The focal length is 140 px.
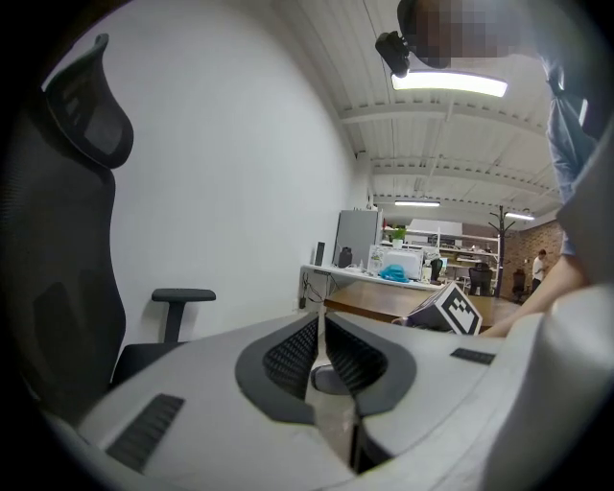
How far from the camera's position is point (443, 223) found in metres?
3.585

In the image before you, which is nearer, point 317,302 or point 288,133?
point 288,133

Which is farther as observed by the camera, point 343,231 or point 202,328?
point 343,231

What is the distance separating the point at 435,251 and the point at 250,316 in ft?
8.179

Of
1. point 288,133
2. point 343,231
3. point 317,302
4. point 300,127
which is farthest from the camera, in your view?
point 343,231

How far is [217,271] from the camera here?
59.5cm

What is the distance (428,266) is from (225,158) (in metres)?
1.397

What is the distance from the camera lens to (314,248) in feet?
4.525

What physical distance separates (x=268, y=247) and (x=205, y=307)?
477 mm

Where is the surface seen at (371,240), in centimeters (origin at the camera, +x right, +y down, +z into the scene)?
(63.0, -0.8, 162.3)

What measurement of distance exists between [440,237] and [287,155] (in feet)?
13.912

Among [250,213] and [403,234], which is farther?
[403,234]

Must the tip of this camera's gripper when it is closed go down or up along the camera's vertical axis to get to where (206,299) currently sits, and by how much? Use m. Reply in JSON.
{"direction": "down", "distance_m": 0.168}

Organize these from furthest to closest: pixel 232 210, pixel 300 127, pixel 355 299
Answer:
pixel 300 127, pixel 232 210, pixel 355 299

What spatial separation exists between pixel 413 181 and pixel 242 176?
358.8 centimetres

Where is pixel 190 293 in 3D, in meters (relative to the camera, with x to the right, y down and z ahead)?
(-0.465, 0.195, 0.413)

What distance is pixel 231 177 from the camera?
60.4 centimetres

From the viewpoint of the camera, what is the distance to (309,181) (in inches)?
46.79

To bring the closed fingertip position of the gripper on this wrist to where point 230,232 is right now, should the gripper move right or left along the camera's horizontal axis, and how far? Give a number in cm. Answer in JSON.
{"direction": "left", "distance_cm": 43.2}

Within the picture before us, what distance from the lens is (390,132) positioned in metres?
1.778

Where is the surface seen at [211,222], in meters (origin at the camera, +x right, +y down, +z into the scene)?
(-0.467, -0.080, 0.553)

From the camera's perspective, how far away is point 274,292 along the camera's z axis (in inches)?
37.81

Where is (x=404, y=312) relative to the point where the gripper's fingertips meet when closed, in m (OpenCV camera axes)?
(0.270, 0.176, 0.287)

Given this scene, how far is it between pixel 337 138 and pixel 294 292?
182.9 cm

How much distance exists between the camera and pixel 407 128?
1.610 meters

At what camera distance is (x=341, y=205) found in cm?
189.3

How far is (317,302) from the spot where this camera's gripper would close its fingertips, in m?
1.355
